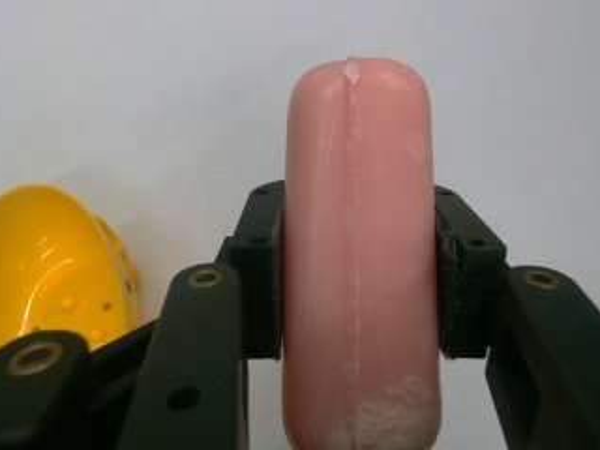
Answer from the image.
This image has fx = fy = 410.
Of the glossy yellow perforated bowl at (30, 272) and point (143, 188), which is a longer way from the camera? point (143, 188)
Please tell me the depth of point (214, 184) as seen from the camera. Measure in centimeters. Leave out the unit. 24.1
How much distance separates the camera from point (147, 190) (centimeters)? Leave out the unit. 23.9
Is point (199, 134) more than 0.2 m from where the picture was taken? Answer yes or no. yes
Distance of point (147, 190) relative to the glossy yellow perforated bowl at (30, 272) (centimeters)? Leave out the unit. 7.2
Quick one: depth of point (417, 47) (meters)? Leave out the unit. 0.274
